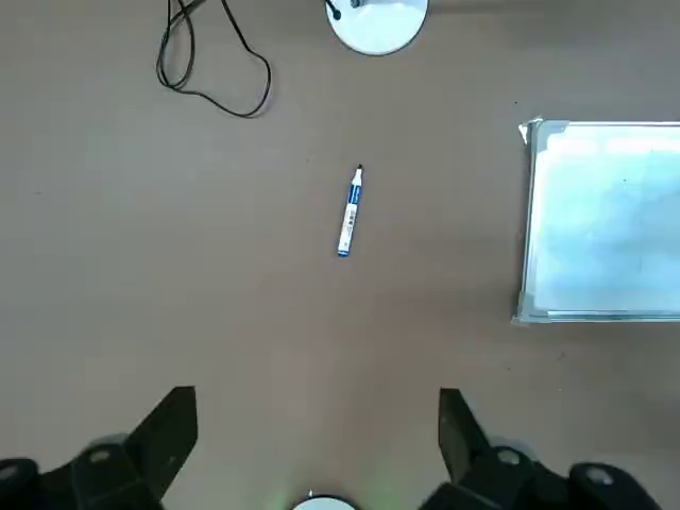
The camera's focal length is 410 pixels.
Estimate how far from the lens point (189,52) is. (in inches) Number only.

22.9

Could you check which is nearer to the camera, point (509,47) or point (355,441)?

point (509,47)

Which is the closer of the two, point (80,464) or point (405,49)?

point (80,464)

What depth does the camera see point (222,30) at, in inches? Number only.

22.6

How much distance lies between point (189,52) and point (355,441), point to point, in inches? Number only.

25.5

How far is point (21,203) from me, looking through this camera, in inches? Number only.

24.4

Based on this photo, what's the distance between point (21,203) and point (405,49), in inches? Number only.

24.2

